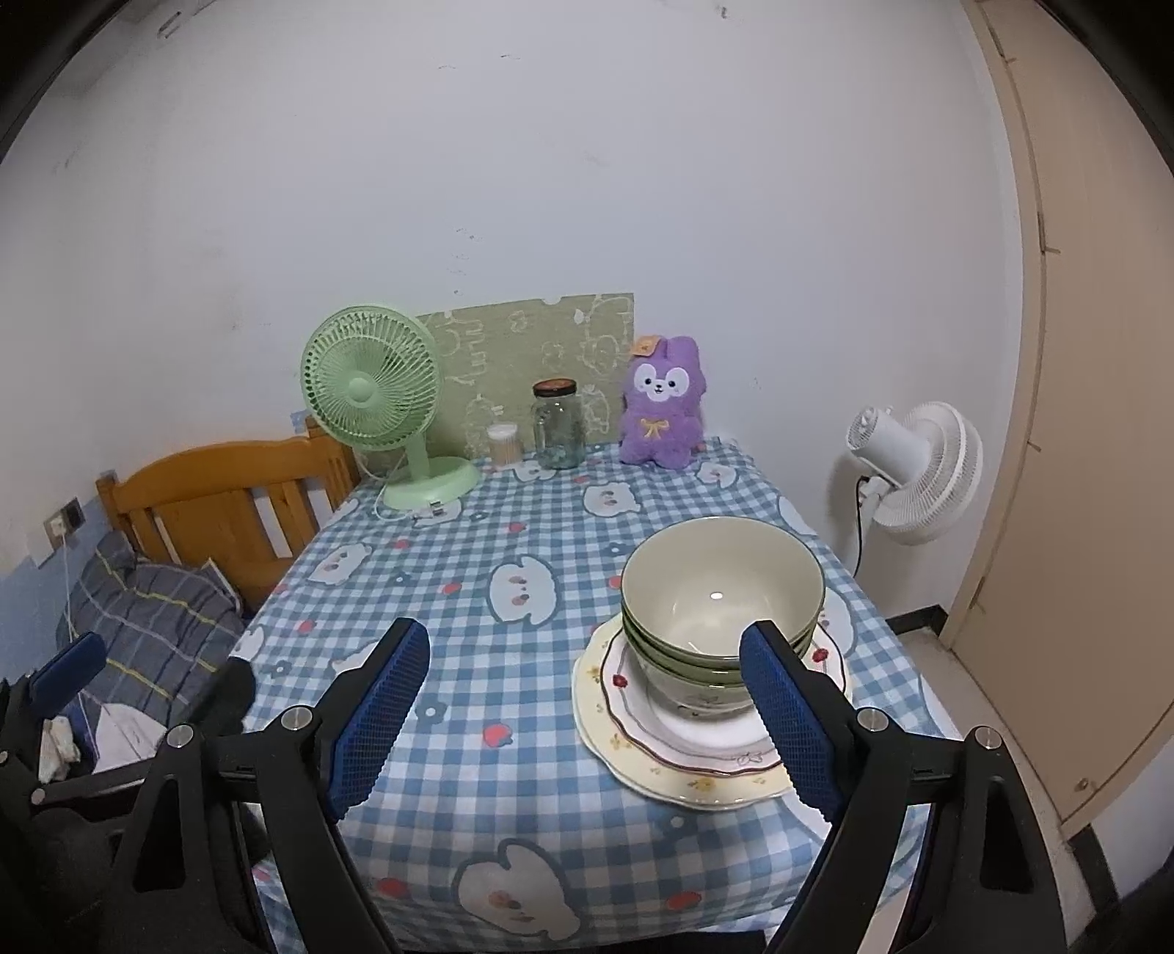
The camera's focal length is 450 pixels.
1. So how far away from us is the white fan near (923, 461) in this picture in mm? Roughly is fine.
651 millimeters
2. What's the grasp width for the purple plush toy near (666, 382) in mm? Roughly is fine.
120 millimeters
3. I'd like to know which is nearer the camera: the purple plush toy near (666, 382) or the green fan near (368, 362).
the green fan
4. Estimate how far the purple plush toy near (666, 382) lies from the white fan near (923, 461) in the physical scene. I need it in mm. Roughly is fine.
501 millimeters
